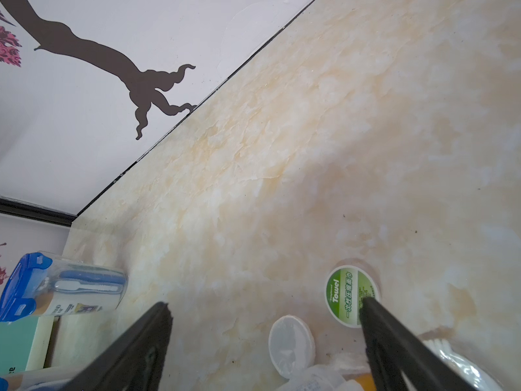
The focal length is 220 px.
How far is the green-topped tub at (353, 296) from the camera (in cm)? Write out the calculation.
True span ~ 4.7 cm
Edges: (334, 316), (363, 270)
Apparent span = sqrt((363 - 334)**2 + (316 - 270)**2) = 54 px
Distance = focal length * true span / apparent span = 220 * 4.7 / 54 = 19.1 cm
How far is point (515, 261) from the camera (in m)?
0.153
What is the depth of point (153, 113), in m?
0.543
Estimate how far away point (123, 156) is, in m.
0.620
